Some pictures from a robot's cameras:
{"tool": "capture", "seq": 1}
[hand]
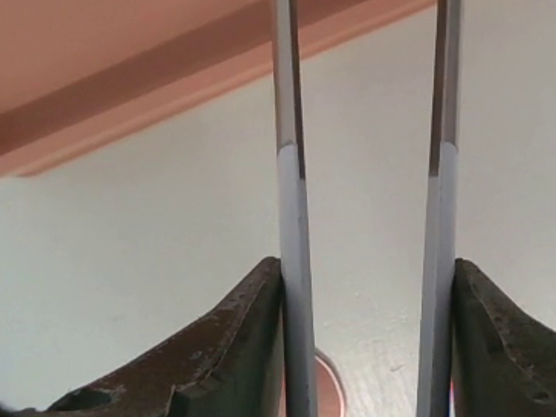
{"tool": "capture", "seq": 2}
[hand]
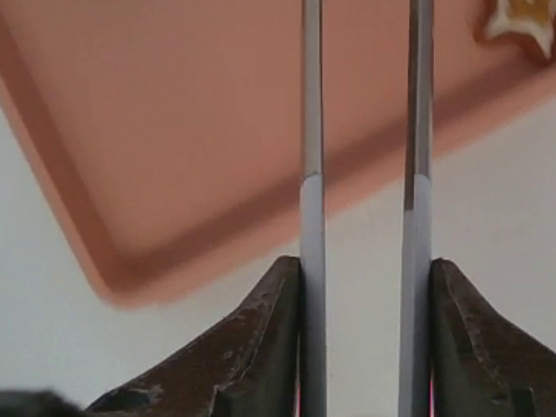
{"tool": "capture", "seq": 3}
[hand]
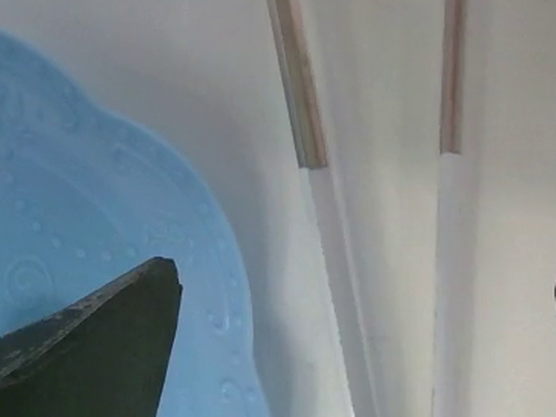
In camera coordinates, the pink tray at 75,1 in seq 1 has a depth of 11 in.
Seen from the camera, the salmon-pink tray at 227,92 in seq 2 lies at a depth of 13 in.
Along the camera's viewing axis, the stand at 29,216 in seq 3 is 10 in out.
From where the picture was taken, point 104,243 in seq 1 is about 13 in away.
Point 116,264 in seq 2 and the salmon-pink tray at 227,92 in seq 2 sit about 4 in from each other.
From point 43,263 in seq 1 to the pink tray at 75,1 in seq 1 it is 5 in.
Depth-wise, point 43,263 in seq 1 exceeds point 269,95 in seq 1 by 2 in.
